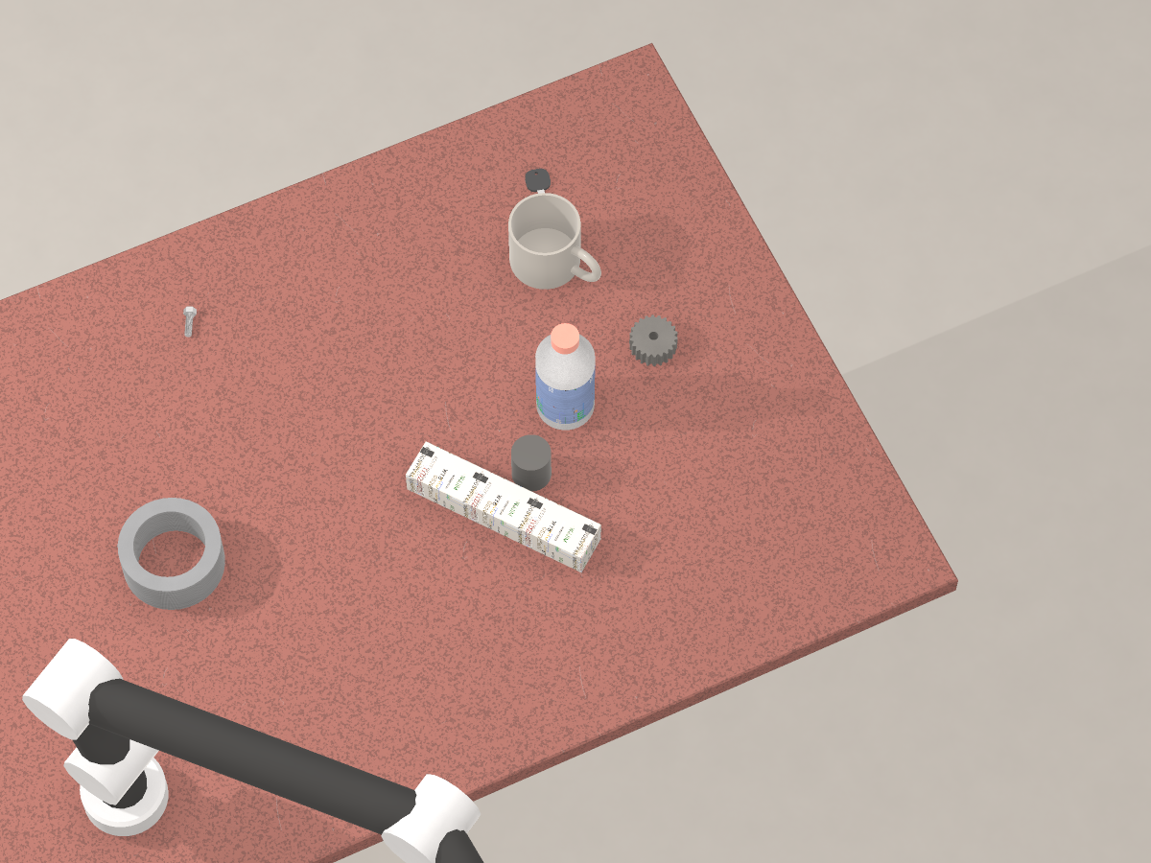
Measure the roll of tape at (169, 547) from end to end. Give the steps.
Actual size: about 11.7 cm
Edge pixels: (158, 500), (184, 607)
Apparent size = sqrt((184 - 158)^2 + (607 - 500)^2) = 110 px
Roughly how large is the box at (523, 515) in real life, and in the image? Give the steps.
Actual size: about 21.8 cm
Edge pixels: (412, 463), (594, 549)
Apparent size = sqrt((594 - 412)^2 + (549 - 463)^2) = 201 px
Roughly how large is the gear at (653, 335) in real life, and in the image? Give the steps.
Actual size: about 5.7 cm
Edge pixels: (653, 315), (653, 365)
Apparent size = 365 - 315 = 50 px
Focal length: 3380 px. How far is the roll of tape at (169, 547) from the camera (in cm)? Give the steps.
Depth = focal length * actual size / apparent size = 3380 * 11.7 / 110 = 359.5 cm
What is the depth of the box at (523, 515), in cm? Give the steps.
Depth = focal length * actual size / apparent size = 3380 * 21.8 / 201 = 366.6 cm
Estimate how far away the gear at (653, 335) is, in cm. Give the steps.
Depth = focal length * actual size / apparent size = 3380 * 5.7 / 50 = 385.3 cm
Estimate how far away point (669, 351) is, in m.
3.69
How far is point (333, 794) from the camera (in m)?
3.23
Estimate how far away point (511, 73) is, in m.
4.66
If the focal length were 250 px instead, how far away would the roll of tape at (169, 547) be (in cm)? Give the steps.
Depth = focal length * actual size / apparent size = 250 * 11.7 / 110 = 26.6 cm
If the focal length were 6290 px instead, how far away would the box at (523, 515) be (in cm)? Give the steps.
Depth = focal length * actual size / apparent size = 6290 * 21.8 / 201 = 682.2 cm
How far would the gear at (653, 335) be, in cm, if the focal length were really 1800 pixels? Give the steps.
Depth = focal length * actual size / apparent size = 1800 * 5.7 / 50 = 205.2 cm
